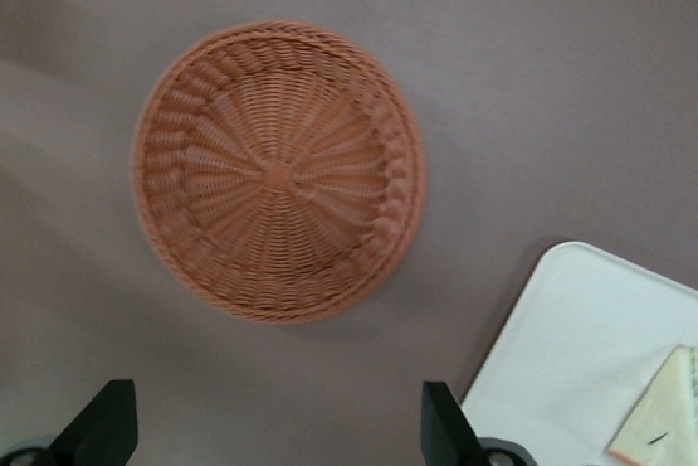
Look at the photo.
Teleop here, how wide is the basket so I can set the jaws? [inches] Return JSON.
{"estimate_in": 11.4}
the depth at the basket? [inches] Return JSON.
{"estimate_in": 20.2}
